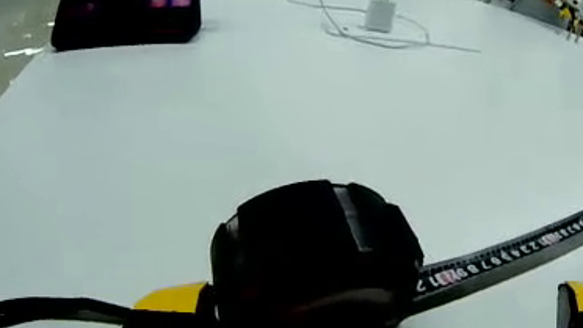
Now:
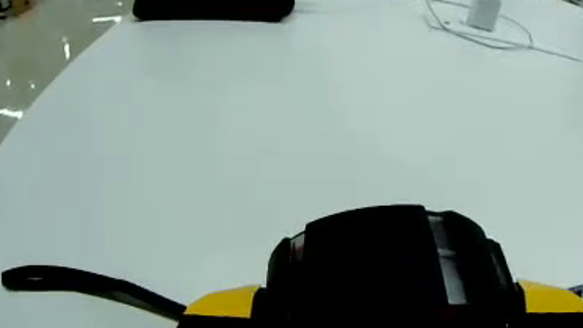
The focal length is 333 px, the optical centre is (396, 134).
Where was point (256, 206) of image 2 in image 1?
[189, 214]
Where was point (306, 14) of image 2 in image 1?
[212, 32]
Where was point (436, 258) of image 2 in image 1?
[344, 218]
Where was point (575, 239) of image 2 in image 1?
[484, 208]
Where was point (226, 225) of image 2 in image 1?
[166, 234]
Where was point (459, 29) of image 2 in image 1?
[357, 33]
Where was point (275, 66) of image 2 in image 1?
[188, 85]
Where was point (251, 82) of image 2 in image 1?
[169, 101]
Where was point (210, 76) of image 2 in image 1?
[131, 99]
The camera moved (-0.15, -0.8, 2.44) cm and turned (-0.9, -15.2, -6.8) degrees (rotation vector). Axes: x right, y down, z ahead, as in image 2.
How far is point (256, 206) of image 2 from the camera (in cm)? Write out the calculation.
In image 1: (189, 214)
Lens distortion: too large to triangulate
Estimated depth ~ 18.3 cm
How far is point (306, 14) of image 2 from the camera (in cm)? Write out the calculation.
In image 1: (212, 32)
Lens distortion: too large to triangulate
Estimated depth ~ 41.6 cm
